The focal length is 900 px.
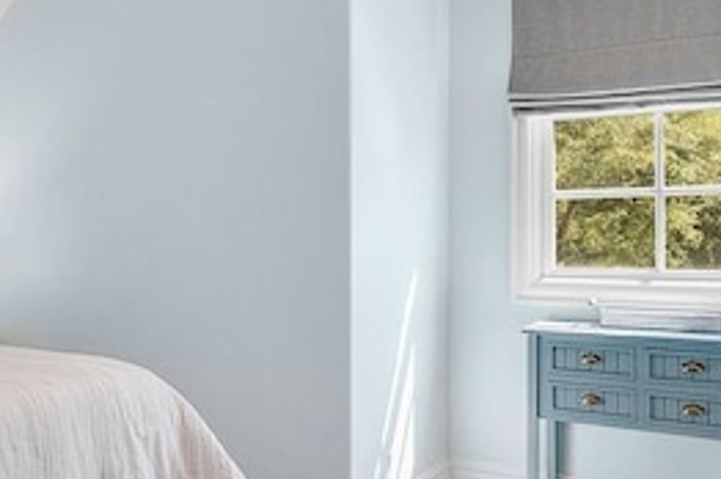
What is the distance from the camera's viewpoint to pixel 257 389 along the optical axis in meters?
3.03

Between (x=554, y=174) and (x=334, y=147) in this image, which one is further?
(x=554, y=174)

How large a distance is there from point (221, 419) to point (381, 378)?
1.87 ft

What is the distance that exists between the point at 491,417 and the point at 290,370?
1034 mm

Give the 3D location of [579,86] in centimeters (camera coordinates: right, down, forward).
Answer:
(77, -55, 349)

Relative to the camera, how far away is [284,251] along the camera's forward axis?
2.99 m

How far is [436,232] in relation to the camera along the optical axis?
3.61 metres

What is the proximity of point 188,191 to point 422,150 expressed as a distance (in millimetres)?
909

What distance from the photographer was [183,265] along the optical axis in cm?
317

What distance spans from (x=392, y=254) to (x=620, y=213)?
0.93 metres

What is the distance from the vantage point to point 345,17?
2903mm

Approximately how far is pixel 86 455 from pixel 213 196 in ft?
4.65

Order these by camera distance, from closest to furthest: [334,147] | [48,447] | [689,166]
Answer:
[48,447] < [334,147] < [689,166]

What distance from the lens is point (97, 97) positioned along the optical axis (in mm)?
3359

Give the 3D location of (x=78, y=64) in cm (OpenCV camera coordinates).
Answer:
(-111, -69, 342)

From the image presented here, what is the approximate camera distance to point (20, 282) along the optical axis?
3547 mm

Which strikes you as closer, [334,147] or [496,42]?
[334,147]

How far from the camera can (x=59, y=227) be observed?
3.44 metres

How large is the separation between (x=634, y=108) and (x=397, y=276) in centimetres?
105

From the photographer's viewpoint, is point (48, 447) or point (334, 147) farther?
point (334, 147)

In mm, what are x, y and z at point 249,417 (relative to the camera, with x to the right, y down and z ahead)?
(-389, 611, 3048)

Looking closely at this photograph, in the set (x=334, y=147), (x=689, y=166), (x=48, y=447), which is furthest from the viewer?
(x=689, y=166)

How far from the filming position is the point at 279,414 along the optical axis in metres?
2.99
